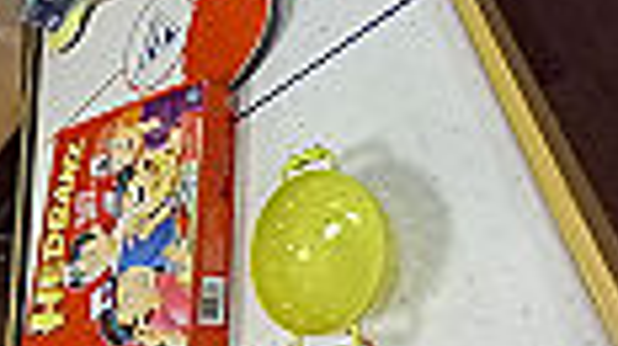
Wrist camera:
- How far is the spot at pixel 167,34 from where the picture was taken? Reply in plain English.
- From the lens, the spot at pixel 167,34 is about 63.7 cm away.
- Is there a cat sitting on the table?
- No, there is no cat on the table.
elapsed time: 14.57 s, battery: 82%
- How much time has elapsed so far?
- The elapsed time is 14.57 s.
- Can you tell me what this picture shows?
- A yellow-green colander sits beside a red game box on a white table dotted with small holes, with a round red object near the top.
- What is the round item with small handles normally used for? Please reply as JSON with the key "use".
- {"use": "draining liquid from food"}
